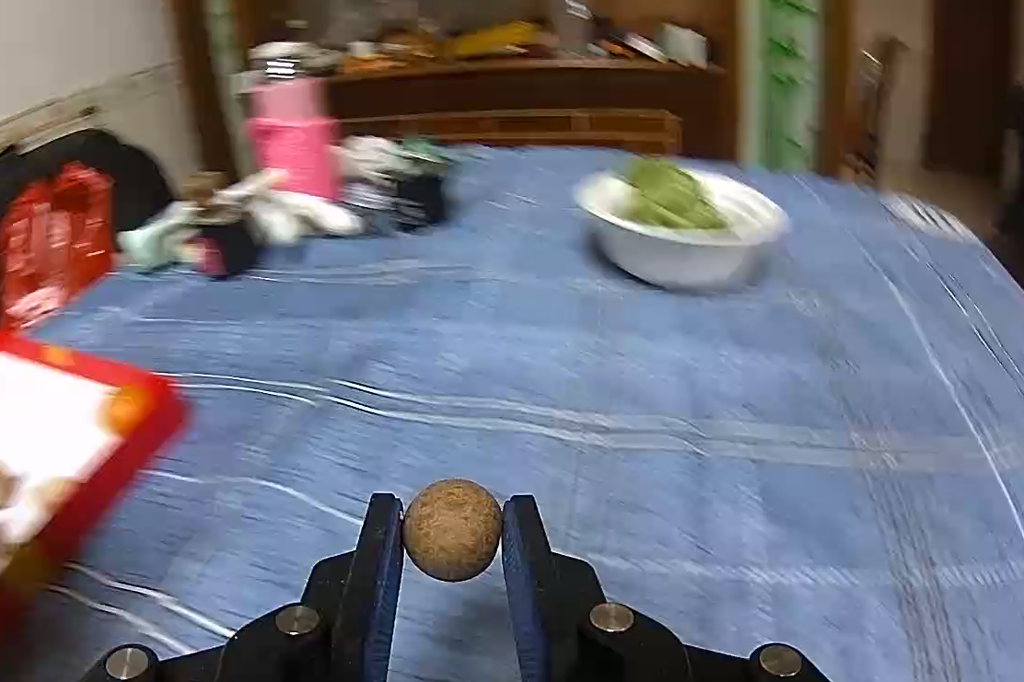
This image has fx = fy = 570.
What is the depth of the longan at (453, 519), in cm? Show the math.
Physical size ≈ 2.2 cm
Opposite edges: (453, 479), (453, 582)
Apparent size = 582 - 479 = 103 px
Depth = focal length * physical size / apparent size = 570 * 2.2 / 103 = 12.2 cm
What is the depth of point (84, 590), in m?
0.200
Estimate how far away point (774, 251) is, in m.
0.404
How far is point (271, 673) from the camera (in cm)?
6.4
